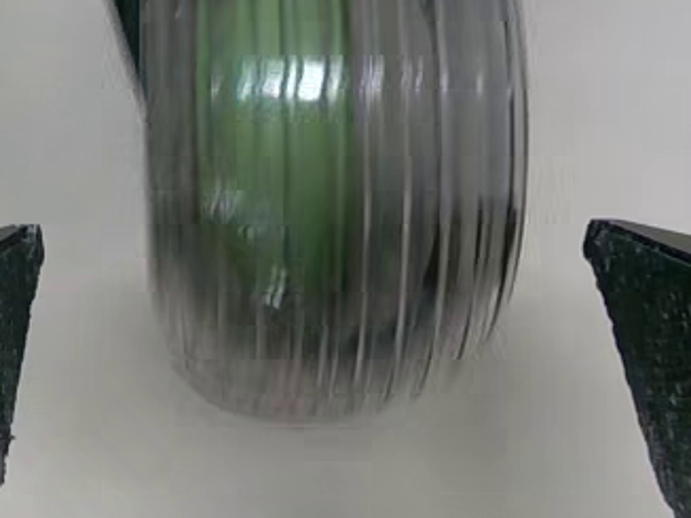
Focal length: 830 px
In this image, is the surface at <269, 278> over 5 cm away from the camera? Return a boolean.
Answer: true
